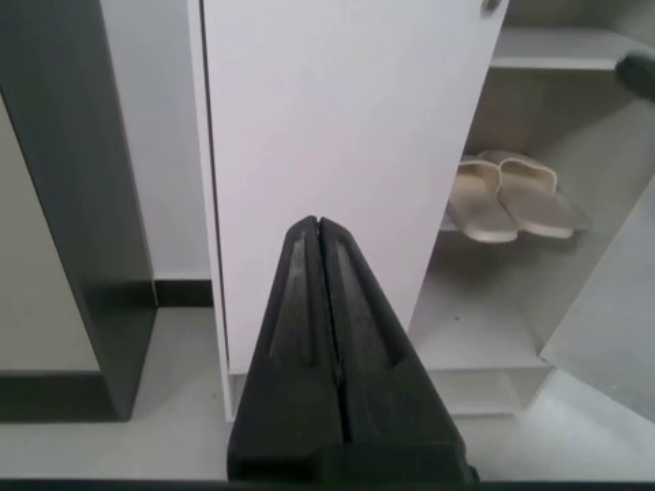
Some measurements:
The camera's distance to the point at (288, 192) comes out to 45 centimeters.
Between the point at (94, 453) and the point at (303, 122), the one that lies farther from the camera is the point at (94, 453).
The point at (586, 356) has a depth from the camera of 66 centimeters.
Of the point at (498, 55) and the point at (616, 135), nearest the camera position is the point at (498, 55).
